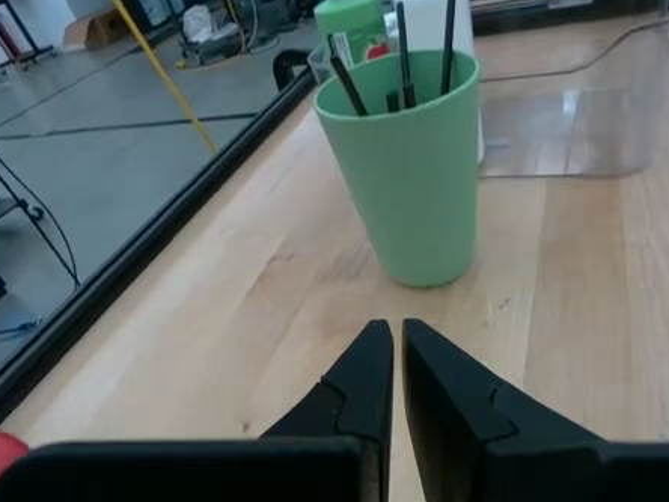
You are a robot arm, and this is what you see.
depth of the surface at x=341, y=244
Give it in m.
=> Roughly 0.360 metres.
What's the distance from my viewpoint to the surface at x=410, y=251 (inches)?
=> Roughly 11.1 inches.
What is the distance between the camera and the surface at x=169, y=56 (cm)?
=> Roughly 479.2 centimetres.
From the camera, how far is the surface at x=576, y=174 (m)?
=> Roughly 0.351 metres.
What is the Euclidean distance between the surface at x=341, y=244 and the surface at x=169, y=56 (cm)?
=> Roughly 508.6 centimetres.
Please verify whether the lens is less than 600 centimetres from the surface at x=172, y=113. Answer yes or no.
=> Yes.
